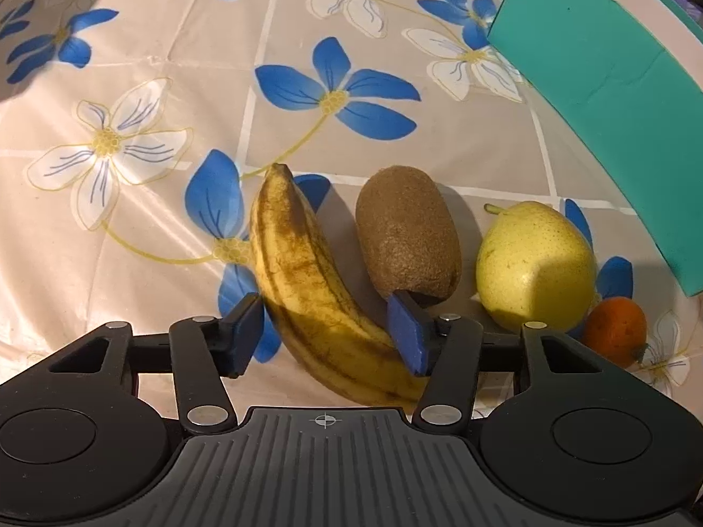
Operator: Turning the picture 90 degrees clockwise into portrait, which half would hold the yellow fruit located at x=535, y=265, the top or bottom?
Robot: bottom
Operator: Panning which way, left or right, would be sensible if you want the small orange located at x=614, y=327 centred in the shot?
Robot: right
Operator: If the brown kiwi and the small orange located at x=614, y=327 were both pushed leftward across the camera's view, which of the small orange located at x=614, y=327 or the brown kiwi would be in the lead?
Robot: the brown kiwi
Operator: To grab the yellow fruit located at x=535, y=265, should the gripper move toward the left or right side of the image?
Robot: right
